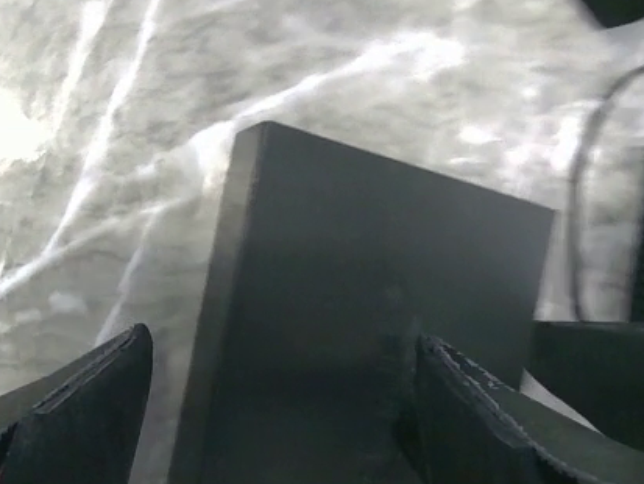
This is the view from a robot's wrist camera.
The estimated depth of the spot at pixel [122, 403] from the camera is 126 mm.
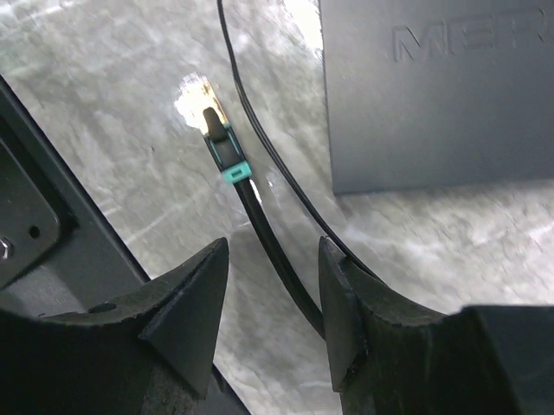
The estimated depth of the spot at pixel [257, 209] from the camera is 144 mm.
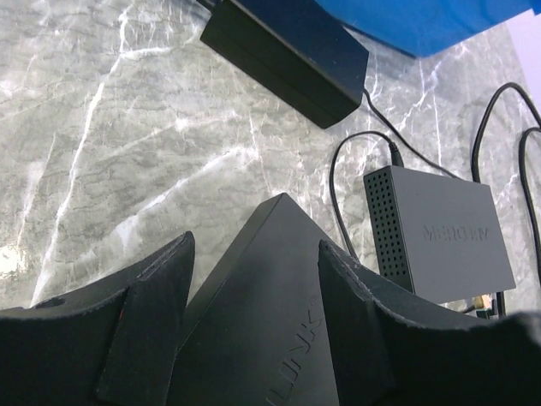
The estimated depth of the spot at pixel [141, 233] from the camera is 154 mm.
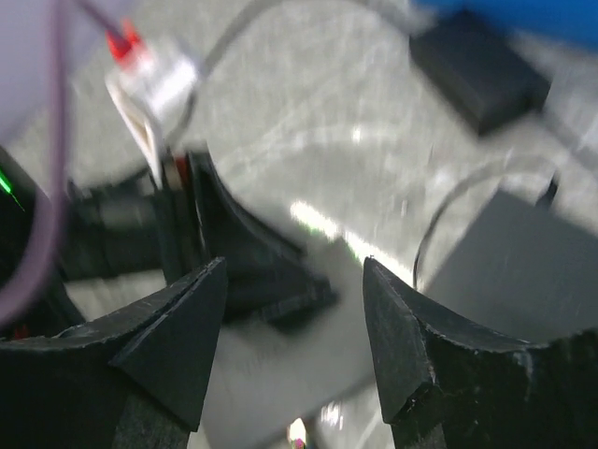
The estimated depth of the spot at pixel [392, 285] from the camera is 109 mm.
